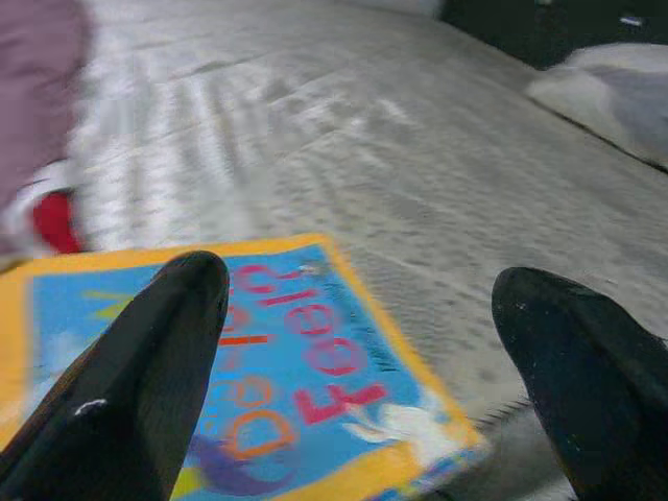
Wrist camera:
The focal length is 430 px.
Depth of the point at (224, 66) from the viewer?
A. 56.5 cm B. 25.7 cm
A.
Depth of the point at (62, 87) from the viewer?
A. 148.5 cm B. 75.0 cm C. 37.9 cm
C.
Depth of the book at (314, 387) from the viewer?
A. 13.5 cm B. 19.7 cm
B.
Depth of the point at (86, 47) from the viewer?
A. 74.4 cm B. 47.8 cm
B.
Depth of the point at (183, 47) from the viewer?
A. 27.2 cm B. 58.1 cm C. 123.9 cm D. 264.4 cm
B.
Depth of the point at (524, 92) from the viewer?
A. 184.6 cm B. 22.9 cm C. 92.1 cm D. 45.9 cm
C.
